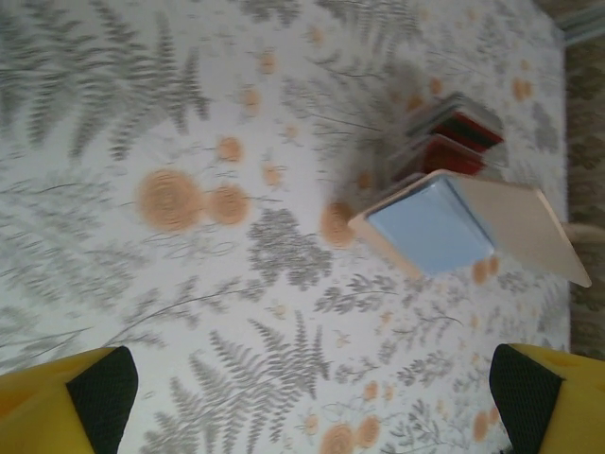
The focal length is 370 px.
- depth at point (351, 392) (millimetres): 332
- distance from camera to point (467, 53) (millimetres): 479
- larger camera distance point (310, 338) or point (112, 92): point (310, 338)
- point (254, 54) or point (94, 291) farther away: point (254, 54)
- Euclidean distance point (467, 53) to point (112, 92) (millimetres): 444
